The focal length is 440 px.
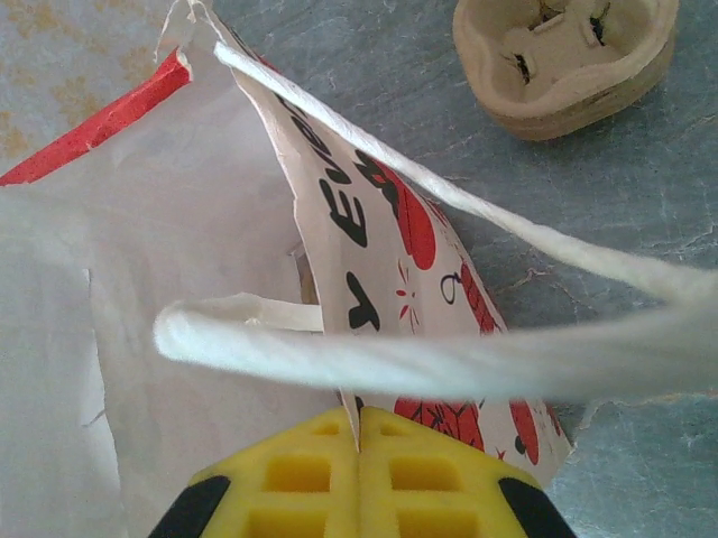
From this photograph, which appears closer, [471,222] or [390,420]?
[390,420]

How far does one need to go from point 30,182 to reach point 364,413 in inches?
7.06

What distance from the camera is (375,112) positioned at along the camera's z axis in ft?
1.312

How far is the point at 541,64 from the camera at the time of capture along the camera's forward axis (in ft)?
0.923

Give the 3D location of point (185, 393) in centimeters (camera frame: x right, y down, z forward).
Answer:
(-8.3, 6.0, 20.4)

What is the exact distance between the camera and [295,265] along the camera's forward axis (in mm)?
341

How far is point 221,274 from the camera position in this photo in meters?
0.278

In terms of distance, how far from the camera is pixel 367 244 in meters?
0.107

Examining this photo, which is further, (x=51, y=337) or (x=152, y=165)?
(x=152, y=165)

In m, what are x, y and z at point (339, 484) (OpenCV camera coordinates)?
(-0.003, 0.031, 0.062)

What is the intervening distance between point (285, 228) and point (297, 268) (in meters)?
0.045

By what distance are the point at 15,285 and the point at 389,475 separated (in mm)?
187

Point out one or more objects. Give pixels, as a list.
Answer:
- white string handle [449,350]

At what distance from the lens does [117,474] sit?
16.4 cm

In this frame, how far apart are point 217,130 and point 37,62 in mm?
444

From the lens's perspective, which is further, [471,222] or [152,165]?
[471,222]

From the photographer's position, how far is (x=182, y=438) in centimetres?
19.1

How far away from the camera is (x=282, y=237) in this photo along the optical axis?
0.315 meters
